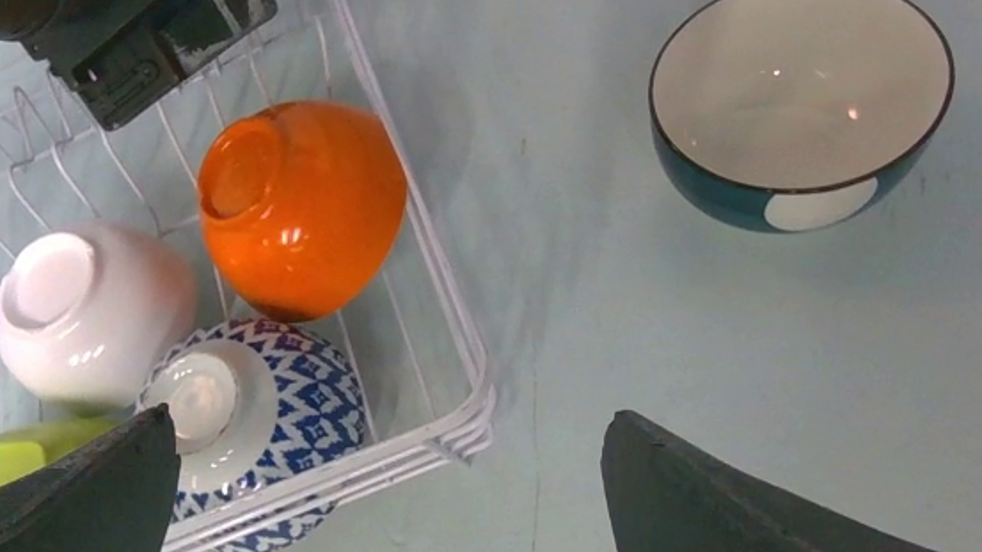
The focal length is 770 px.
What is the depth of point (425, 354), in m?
0.392
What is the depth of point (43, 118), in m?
0.567
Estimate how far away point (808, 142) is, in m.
0.369
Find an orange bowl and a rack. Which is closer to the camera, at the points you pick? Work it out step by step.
Orange bowl: at (302, 173), depth ≈ 34.4 cm
Rack: at (9, 167), depth ≈ 54.4 cm
Compare the depths: 34.4 < 54.4
Closer to the camera: orange bowl
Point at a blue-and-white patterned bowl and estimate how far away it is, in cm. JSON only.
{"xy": [254, 384], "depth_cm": 33.0}
